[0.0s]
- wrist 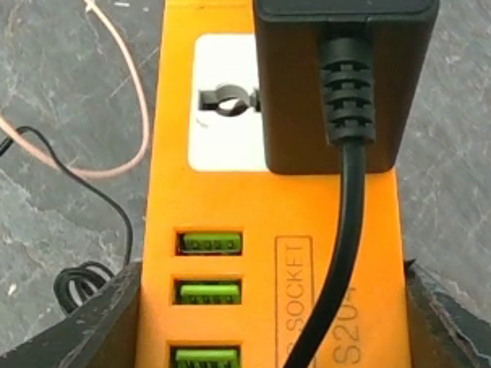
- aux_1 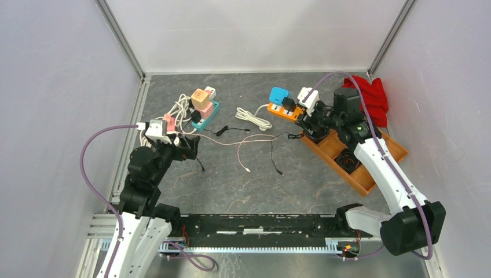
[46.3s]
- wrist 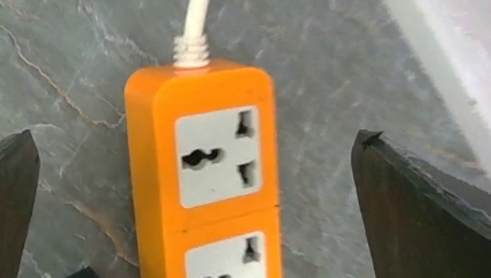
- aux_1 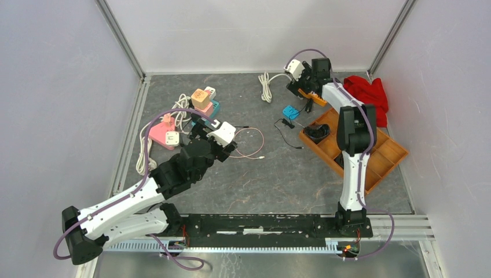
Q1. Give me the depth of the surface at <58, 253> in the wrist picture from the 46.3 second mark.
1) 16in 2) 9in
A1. 2

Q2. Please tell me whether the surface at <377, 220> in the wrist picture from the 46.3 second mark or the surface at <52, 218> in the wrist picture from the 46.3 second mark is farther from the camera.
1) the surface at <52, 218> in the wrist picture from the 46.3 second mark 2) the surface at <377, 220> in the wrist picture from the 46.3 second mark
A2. 1

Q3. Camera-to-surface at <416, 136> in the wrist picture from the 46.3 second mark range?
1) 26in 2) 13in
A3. 2

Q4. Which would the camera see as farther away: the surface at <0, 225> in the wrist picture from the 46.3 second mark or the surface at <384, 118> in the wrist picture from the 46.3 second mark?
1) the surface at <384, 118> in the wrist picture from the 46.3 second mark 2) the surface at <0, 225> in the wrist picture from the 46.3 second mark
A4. 1

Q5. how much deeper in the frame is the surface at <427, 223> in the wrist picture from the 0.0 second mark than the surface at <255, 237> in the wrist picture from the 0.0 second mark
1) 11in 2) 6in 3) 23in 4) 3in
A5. 1

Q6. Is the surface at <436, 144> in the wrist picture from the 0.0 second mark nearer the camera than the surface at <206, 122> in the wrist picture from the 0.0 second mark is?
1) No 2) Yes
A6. 1

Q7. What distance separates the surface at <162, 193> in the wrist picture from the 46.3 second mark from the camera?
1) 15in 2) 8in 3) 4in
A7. 2

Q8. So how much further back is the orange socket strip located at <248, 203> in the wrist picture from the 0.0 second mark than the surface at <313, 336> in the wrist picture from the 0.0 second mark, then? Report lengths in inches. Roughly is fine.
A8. 1in

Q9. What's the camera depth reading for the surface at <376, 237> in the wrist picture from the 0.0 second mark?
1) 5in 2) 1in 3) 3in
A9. 1

